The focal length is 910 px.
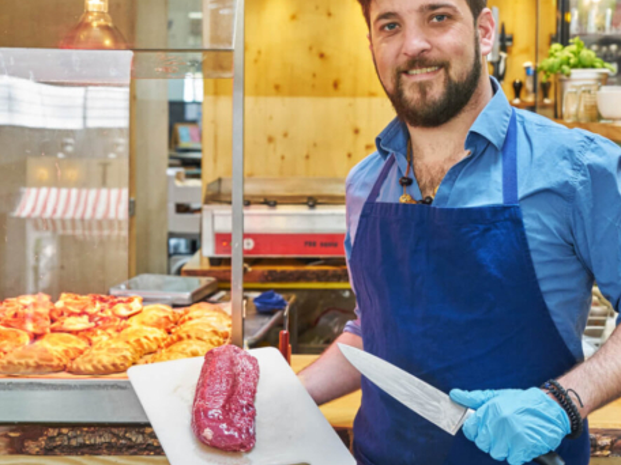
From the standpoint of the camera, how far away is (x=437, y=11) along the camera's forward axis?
1570 mm

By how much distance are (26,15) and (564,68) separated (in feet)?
7.92

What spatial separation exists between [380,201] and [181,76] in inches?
28.5

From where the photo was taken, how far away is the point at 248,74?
5.33 metres

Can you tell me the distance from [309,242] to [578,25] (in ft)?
5.89

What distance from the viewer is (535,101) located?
4907mm

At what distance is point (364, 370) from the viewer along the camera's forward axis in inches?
56.2

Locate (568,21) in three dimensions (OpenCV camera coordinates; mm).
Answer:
(1330, -1093, 4606)

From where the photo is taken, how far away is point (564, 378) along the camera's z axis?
1428 mm

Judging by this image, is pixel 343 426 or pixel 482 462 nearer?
pixel 482 462

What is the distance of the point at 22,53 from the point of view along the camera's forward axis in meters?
2.00

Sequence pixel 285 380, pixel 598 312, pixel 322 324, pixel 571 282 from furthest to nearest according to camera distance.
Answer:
pixel 322 324 → pixel 598 312 → pixel 285 380 → pixel 571 282

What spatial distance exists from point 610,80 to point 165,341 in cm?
350

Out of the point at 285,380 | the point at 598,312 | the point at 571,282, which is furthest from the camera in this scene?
the point at 598,312

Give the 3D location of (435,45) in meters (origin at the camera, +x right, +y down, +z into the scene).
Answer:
(0.22, -0.32, 1.57)

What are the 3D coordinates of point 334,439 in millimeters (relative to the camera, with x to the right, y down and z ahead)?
(44, 379, 1684)

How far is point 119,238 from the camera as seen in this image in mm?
2173

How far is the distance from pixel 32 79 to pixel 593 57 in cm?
242

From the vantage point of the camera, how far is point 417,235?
5.22 ft

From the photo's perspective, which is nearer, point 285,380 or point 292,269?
point 285,380

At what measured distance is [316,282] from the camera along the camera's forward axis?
452 cm

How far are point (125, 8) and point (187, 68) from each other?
0.24 metres
